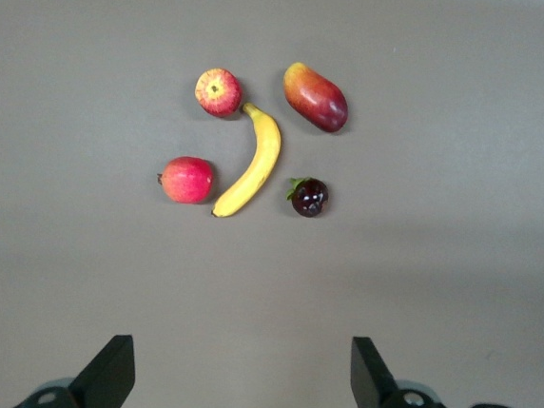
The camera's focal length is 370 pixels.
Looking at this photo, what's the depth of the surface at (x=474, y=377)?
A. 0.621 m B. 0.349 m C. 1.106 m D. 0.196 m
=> A
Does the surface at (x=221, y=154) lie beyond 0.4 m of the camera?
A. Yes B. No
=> A
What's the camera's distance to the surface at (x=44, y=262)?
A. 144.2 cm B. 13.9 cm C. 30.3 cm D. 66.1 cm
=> D
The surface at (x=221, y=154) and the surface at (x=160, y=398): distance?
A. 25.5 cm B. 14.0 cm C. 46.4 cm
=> C
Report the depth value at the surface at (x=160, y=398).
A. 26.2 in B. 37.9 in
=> A
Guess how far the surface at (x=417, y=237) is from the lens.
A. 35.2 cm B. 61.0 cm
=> B
